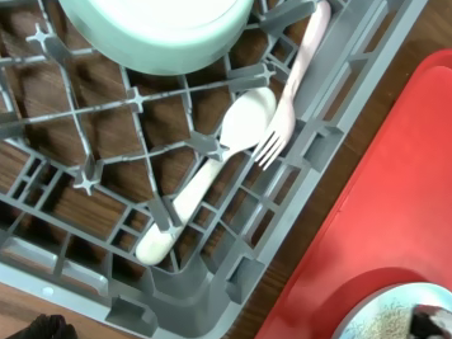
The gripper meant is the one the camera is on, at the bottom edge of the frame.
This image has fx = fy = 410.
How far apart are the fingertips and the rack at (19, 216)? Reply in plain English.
Distance is 25.6cm.
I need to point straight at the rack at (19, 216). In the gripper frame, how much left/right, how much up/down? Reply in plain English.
The gripper should go 17.5cm to the left and 6.7cm down.
